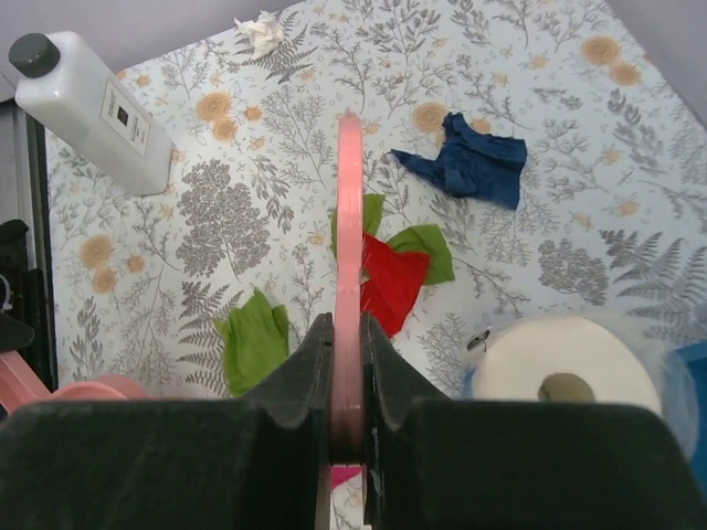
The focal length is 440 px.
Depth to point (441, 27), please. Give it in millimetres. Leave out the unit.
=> 521
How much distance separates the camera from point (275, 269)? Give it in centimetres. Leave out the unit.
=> 45
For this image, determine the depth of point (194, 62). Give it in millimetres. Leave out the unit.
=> 564
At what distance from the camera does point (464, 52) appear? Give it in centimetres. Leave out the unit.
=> 50
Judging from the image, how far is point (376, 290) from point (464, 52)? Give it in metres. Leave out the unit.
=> 0.31
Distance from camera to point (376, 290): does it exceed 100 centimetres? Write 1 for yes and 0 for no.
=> 0
